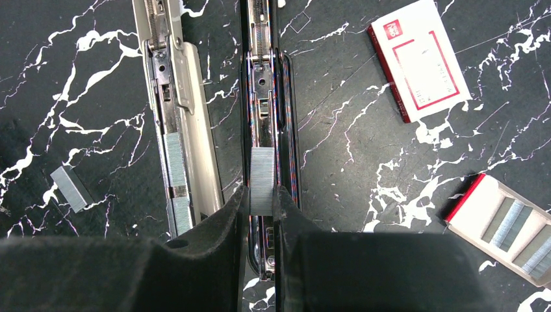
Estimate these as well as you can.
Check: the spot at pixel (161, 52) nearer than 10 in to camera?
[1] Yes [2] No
1
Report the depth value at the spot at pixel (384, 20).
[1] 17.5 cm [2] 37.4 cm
1
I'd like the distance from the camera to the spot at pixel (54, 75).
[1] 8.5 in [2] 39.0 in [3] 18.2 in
1
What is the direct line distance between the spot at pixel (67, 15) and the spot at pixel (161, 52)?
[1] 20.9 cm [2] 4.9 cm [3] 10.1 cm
3
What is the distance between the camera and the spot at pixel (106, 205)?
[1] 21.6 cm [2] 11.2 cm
1
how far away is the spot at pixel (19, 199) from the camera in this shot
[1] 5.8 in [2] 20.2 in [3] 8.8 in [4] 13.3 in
3
